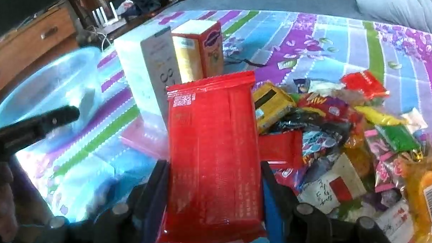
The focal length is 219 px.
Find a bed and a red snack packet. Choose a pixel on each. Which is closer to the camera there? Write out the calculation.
Bed: pixel (319, 38), depth: about 55.6 cm
Red snack packet: pixel (212, 163), depth: about 11.2 cm
Compare the depths: 11.2 < 55.6
Closer to the camera: red snack packet
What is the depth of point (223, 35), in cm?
68.9
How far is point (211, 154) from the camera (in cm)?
11.5
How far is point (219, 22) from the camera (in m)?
0.410
